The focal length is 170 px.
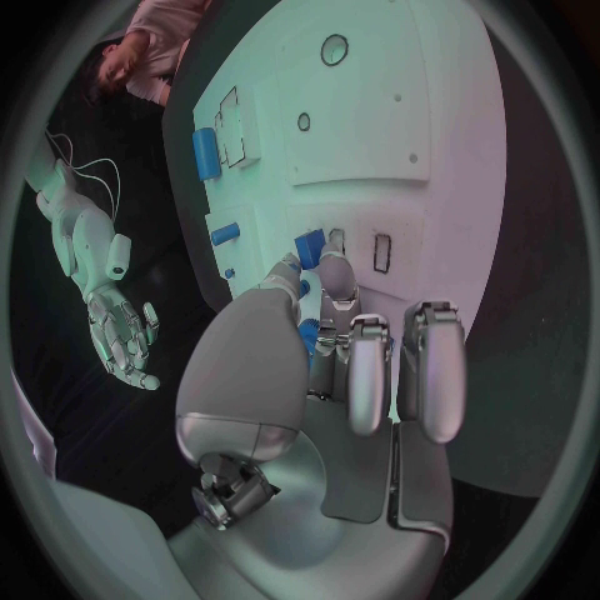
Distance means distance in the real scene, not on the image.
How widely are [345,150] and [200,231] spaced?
405 millimetres

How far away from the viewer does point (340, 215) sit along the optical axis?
12.1 cm

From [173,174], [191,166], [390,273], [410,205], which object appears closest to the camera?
[410,205]

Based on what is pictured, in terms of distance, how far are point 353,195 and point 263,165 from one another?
0.349 feet

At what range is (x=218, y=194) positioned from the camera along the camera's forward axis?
0.782ft

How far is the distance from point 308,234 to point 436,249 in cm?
9.0

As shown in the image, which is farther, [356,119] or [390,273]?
[390,273]

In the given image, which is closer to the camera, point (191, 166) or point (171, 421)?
point (191, 166)

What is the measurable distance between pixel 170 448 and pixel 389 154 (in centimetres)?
95.2

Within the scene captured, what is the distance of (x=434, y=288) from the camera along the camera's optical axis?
9.7cm

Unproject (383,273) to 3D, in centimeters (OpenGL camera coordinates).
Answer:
(5.9, 1.6, -11.5)

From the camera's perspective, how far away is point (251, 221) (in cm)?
19.6

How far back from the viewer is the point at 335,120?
0.293ft

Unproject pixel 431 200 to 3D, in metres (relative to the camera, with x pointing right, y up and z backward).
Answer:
(0.079, 0.049, -0.078)

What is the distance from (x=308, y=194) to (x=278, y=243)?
6.6cm

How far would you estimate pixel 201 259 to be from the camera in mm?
452

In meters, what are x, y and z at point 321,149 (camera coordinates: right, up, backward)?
(0.014, 0.089, -0.105)

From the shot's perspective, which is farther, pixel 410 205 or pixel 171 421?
pixel 171 421

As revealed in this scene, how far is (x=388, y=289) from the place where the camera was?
11.8cm

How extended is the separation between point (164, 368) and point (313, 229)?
122.2cm

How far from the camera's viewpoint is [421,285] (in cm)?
10.3

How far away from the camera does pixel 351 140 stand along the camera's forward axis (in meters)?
0.09

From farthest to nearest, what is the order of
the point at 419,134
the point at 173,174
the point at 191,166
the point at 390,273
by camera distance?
the point at 173,174 → the point at 191,166 → the point at 390,273 → the point at 419,134
